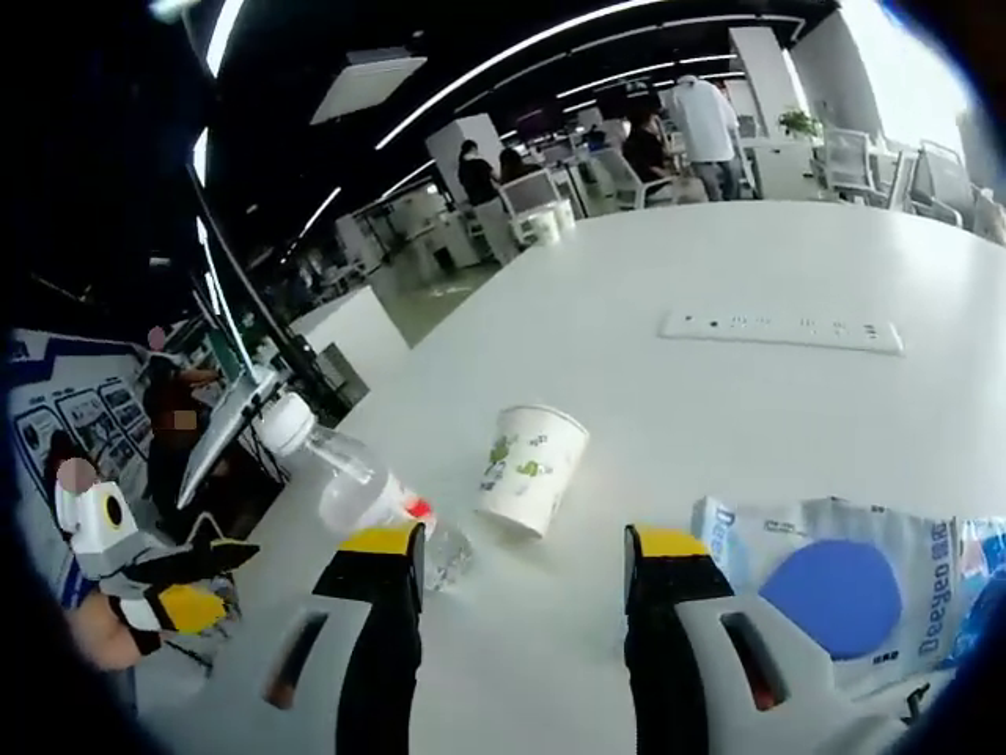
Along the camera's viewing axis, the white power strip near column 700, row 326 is 32.6 centimeters out.
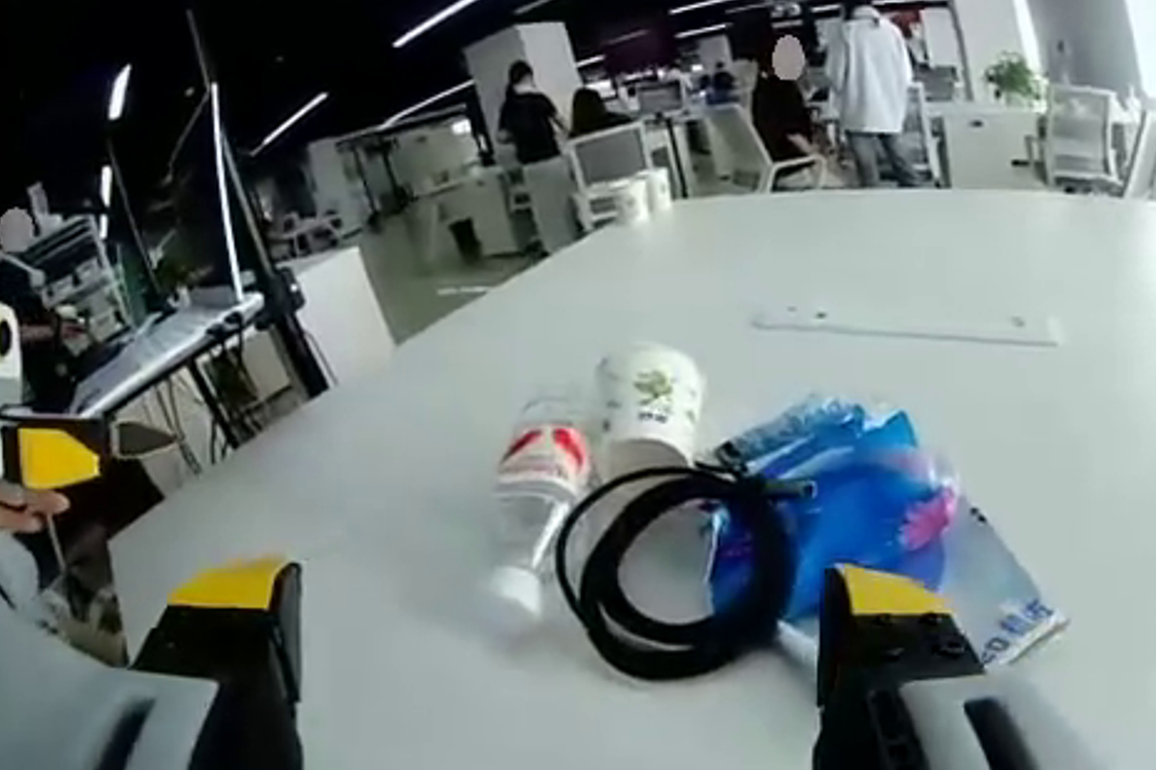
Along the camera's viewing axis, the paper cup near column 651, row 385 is 30.8 centimeters out.
